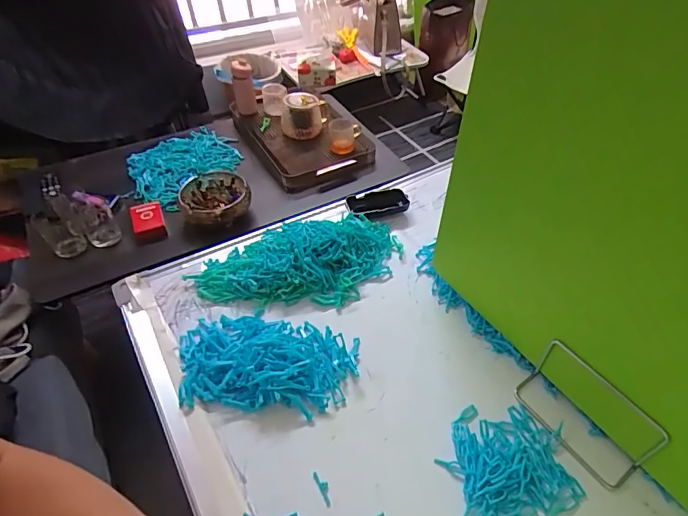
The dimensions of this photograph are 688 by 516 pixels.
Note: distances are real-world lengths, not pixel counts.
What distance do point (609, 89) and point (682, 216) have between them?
22.1cm

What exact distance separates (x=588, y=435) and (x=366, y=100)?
176.8 cm

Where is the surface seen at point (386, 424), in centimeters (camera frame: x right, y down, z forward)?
(5.1, 19.6, 52.7)

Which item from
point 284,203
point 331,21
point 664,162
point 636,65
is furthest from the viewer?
point 331,21

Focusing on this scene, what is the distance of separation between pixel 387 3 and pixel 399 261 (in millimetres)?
1445

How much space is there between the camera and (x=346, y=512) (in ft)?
1.545

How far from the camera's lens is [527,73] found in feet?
1.499

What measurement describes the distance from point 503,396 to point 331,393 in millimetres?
215

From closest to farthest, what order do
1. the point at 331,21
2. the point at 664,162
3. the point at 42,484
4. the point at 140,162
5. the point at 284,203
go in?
the point at 42,484, the point at 664,162, the point at 284,203, the point at 140,162, the point at 331,21

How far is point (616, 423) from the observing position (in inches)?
19.23

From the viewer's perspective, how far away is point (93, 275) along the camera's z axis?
0.901m

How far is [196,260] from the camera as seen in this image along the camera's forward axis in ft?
2.375

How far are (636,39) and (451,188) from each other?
249 mm

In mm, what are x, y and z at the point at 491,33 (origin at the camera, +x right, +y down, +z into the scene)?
(142, -217, 421)

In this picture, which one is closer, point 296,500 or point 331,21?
point 296,500

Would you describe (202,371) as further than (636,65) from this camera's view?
Yes

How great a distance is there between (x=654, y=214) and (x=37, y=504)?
0.726 metres

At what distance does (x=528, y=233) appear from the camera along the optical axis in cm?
60.5

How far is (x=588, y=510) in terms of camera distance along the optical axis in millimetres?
457

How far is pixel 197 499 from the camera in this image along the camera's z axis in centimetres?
47.2

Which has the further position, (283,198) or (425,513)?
(283,198)

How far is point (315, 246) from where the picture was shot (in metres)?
0.669

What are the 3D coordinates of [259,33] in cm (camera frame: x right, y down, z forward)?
(-38.4, -102.7, 209.8)
